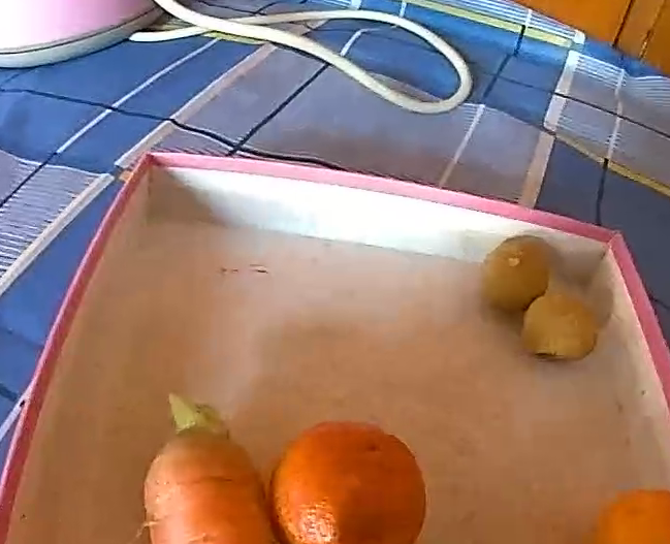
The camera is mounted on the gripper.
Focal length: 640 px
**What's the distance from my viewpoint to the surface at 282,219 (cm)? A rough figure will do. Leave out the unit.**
24

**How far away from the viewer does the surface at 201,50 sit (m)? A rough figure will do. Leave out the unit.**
0.37

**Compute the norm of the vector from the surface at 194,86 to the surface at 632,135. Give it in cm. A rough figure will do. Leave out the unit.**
26

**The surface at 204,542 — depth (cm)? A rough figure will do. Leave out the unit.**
13

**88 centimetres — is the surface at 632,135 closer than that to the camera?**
Yes.

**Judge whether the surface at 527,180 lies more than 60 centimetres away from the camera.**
No.

